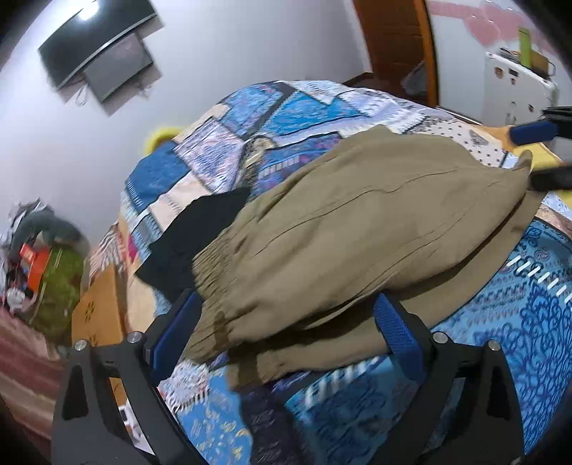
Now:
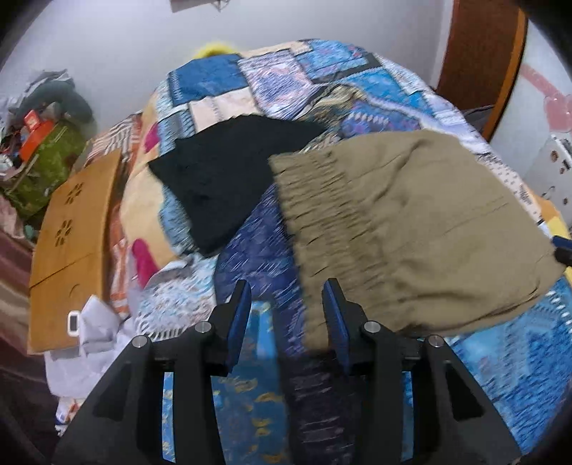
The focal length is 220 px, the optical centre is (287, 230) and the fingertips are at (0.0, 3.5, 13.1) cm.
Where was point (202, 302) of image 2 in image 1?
[200, 374]
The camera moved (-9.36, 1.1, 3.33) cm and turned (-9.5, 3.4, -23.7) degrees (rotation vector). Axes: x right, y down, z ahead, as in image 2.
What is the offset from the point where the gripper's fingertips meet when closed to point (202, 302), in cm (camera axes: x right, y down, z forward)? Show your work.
Same point in image 1: (200, 374)
Lens distortion: too large to triangulate
Depth by eye ≈ 20.1 cm
Right of the camera ≈ -8.6 cm
Down from the camera ≈ 7.2 cm
From the fingertips = (right, down, depth) − fingertips = (-8.6, 7.2, 20.1) − (0.0, 3.5, 13.1) = (-8.6, 3.7, 7.0) cm
If I closed now, would that point be between the fingertips? no
